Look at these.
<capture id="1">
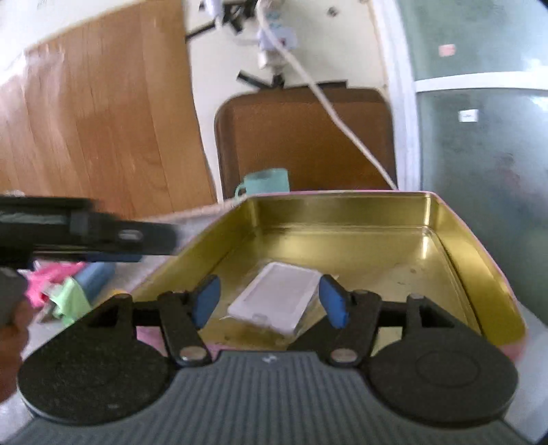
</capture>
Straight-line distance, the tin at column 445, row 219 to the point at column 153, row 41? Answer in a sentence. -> A string stretched from the tin at column 445, row 219 to the point at column 153, row 41 would measure 0.582 m.
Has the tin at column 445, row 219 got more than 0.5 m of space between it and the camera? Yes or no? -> no
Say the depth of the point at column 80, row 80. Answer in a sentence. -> Measured from the camera, the point at column 80, row 80 is 0.363 m away.
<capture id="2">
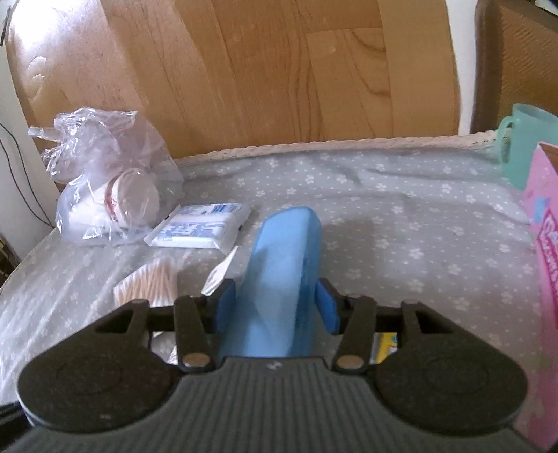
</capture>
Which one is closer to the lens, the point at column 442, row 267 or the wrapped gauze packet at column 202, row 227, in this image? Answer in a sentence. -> Of the two, the point at column 442, row 267 and the wrapped gauze packet at column 202, row 227, the one nearest the camera is the point at column 442, row 267.
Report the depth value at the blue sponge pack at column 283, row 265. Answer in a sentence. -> Seen from the camera, the blue sponge pack at column 283, row 265 lies at a depth of 0.138 m.
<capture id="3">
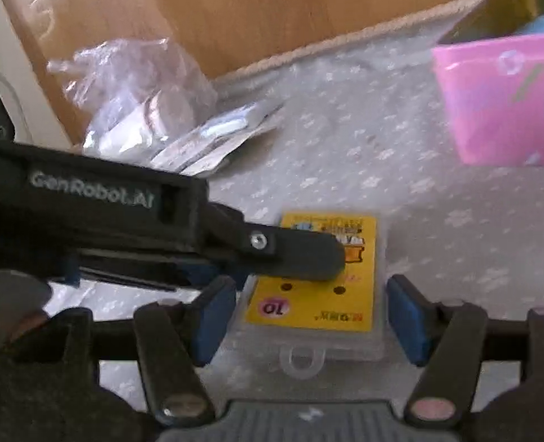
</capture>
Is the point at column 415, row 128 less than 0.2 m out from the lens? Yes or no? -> no
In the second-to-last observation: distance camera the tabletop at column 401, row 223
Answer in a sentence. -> The scene depth at the tabletop at column 401, row 223 is 0.226 m.
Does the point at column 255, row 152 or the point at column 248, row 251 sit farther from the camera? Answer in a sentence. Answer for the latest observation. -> When the point at column 255, row 152 and the point at column 248, row 251 are compared by camera distance, the farther is the point at column 255, row 152.
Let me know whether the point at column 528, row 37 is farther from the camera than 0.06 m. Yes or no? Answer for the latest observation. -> yes
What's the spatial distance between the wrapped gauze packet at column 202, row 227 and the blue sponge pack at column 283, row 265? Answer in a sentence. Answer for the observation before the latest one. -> Measured point to point, the wrapped gauze packet at column 202, row 227 and the blue sponge pack at column 283, row 265 are 0.151 m apart.
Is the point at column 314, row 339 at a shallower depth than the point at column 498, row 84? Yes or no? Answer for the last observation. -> yes
